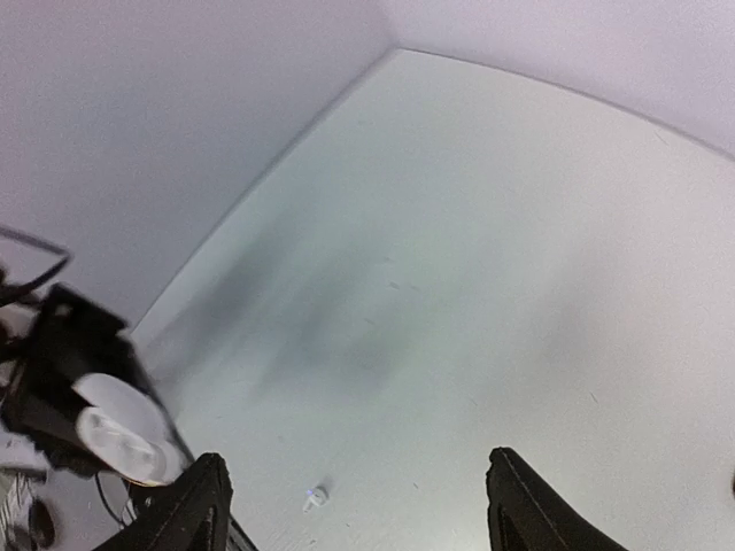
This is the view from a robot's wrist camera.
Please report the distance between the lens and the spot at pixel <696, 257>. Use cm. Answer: 31.4 centimeters
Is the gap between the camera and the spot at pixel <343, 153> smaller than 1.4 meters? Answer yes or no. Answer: Yes
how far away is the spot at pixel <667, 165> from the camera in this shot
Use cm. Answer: 37.1 centimeters
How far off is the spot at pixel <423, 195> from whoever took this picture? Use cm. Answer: 48.4 centimeters
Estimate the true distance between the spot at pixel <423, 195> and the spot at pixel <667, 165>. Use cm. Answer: 32.2 centimeters
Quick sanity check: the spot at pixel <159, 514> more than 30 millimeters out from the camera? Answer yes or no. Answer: Yes
